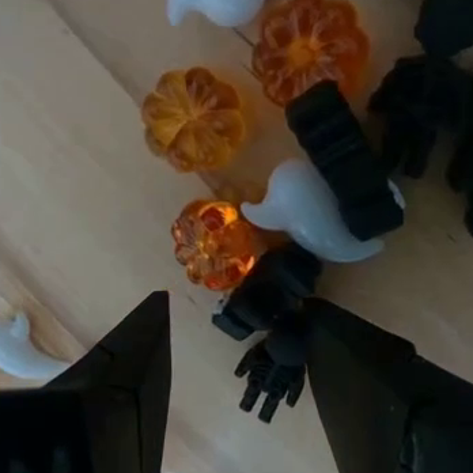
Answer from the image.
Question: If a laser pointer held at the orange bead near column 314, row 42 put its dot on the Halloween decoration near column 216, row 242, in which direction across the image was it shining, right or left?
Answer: left

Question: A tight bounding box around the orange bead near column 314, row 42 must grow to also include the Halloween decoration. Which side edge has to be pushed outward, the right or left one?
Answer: left

